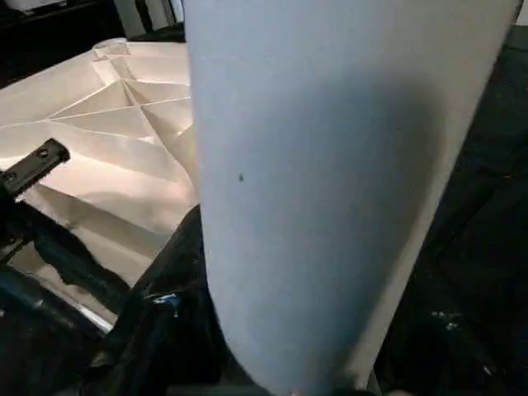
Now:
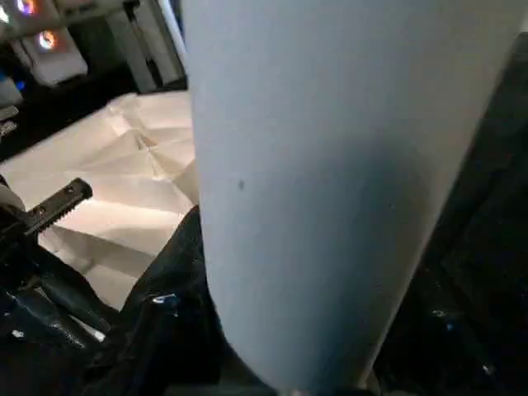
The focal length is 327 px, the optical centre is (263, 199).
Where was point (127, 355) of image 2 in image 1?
on the gripper
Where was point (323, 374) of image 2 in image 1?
on the gripper
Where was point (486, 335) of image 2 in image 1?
on the gripper
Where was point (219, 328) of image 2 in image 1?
on the gripper
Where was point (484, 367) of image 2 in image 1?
on the gripper
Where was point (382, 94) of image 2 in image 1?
out of view
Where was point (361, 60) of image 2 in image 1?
out of view
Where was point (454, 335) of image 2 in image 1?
on the gripper
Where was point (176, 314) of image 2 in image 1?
on the gripper
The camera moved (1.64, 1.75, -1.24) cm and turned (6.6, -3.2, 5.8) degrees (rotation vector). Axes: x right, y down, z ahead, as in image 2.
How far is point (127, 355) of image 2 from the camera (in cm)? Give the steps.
Same point in image 1: it moves with the camera, so can't triangulate
Depth ≈ 5.5 cm
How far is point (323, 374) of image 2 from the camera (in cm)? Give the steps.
Same point in image 1: it moves with the camera, so can't triangulate
Depth ≈ 6.7 cm
